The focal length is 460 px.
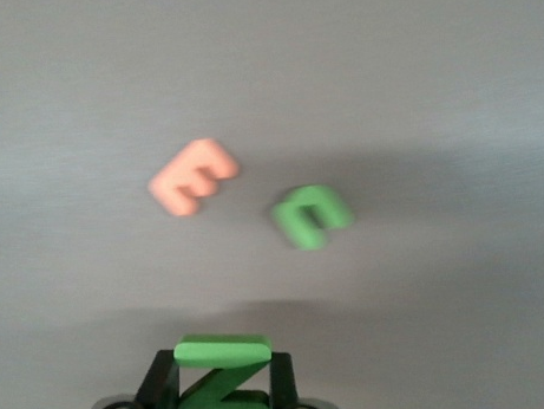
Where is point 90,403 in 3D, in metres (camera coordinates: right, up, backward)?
(-0.084, -0.092, -0.203)

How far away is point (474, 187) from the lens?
8.03 inches

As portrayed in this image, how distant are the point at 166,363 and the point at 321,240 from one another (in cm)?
8.6

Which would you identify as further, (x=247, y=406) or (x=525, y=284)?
(x=525, y=284)

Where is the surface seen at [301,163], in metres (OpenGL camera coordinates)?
(0.013, 0.018, -0.201)

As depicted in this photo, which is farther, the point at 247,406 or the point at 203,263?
the point at 203,263

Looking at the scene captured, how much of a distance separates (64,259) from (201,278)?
62 mm

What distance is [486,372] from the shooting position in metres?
0.209

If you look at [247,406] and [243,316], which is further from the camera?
[243,316]

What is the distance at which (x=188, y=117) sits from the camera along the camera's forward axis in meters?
0.198

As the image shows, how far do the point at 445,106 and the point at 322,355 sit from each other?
12.2 cm

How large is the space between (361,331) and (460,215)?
67mm

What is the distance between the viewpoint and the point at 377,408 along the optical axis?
0.681ft

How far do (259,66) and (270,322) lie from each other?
0.112m

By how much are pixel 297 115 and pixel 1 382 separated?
0.595 ft

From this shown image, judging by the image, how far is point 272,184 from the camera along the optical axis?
20.1 cm

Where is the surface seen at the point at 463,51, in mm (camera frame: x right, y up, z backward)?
(82, 65, -201)

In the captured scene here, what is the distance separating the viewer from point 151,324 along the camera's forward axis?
20.2 centimetres

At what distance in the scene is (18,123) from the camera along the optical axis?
19.6cm

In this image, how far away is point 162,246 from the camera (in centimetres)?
20.1

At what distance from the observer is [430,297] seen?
0.206m
